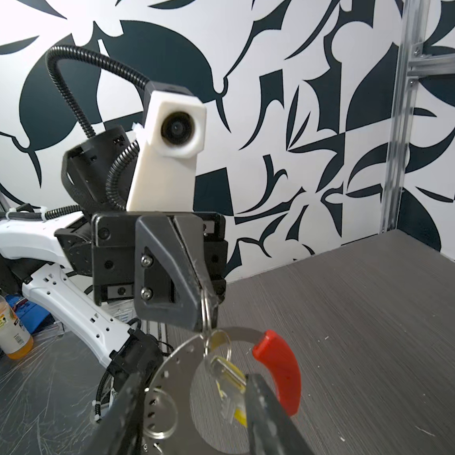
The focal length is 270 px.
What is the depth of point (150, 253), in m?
0.173
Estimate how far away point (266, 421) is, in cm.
7.0
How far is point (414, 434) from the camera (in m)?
0.393
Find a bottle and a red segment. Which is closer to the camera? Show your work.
Bottle: pixel (0, 322), depth ≈ 65.3 cm
Red segment: pixel (280, 370), depth ≈ 12.8 cm
Comparison: 12.8 < 65.3
Closer to the camera: red segment
